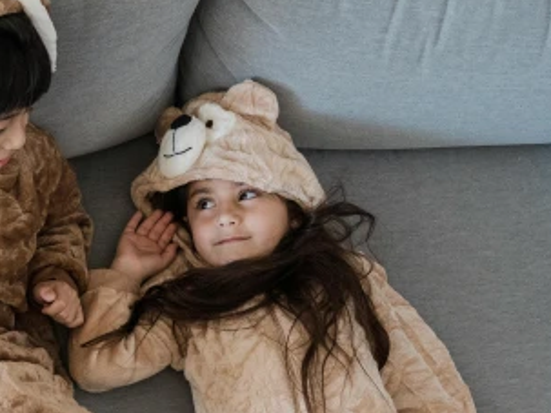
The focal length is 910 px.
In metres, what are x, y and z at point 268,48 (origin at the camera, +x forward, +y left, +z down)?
(1.33, 0.01, -0.23)

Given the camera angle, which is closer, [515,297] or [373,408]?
[373,408]

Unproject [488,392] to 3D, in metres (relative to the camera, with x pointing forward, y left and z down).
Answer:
(1.42, -0.32, 0.28)

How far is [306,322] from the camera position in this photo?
1.29m

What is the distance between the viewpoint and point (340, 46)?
135cm

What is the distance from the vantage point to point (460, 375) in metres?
1.42

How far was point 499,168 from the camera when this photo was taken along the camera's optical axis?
1.62 metres

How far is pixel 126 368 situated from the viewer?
124cm

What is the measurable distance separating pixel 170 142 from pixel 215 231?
15cm

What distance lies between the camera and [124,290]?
1313mm

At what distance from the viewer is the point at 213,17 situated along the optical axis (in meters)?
1.31

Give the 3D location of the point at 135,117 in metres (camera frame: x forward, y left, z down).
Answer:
(1.38, 0.21, -0.14)

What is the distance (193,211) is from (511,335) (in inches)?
21.1

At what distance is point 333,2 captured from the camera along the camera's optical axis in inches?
51.2

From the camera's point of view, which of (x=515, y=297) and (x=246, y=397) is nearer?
(x=246, y=397)

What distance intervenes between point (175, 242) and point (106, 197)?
0.14 meters

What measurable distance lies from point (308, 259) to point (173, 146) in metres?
0.25

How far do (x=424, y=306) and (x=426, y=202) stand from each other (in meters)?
0.19

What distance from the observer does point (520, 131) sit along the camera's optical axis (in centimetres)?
158

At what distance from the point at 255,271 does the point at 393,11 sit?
16.4 inches

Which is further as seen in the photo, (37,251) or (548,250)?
(548,250)
